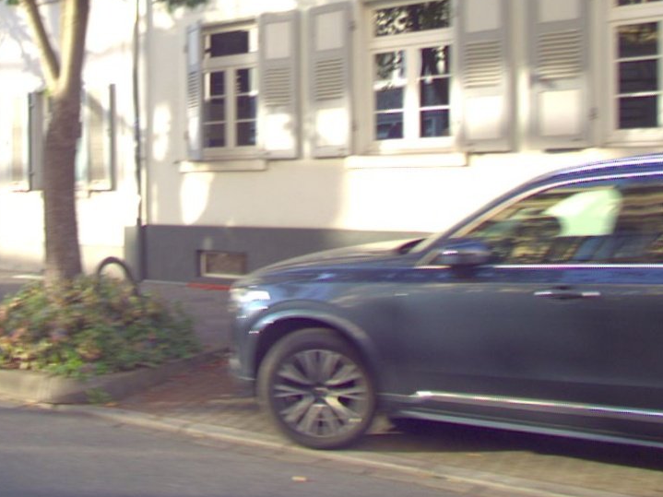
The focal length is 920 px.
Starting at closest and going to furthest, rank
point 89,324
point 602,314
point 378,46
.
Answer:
point 602,314
point 89,324
point 378,46

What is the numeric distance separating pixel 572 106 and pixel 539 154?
0.54 metres

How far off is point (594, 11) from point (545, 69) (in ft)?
2.23

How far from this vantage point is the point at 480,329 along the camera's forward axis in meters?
5.37

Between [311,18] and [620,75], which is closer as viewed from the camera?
[620,75]

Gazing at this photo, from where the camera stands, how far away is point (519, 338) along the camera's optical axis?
17.4 feet

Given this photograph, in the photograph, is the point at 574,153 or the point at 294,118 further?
the point at 294,118

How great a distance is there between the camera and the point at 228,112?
12.5 metres

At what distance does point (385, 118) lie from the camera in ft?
36.1

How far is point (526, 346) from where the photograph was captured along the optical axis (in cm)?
527

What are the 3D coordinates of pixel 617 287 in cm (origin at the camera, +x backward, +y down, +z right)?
(-521, 18, 142)

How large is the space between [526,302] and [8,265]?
10.7 m

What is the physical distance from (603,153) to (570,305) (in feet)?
15.9

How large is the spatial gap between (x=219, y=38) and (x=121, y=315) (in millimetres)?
5668

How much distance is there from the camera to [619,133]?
9.73 m

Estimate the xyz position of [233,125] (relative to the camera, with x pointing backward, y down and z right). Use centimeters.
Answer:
(-1422, -184, -151)

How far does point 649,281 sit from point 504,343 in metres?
0.76

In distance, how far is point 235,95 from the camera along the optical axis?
12.0m

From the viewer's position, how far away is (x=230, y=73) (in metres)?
12.0

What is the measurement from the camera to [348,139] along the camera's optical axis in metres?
10.9

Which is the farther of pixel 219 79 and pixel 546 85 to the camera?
pixel 219 79

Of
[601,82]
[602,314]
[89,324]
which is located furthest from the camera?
[601,82]

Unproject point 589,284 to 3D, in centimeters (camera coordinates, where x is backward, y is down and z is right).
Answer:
(-517, 17, 128)
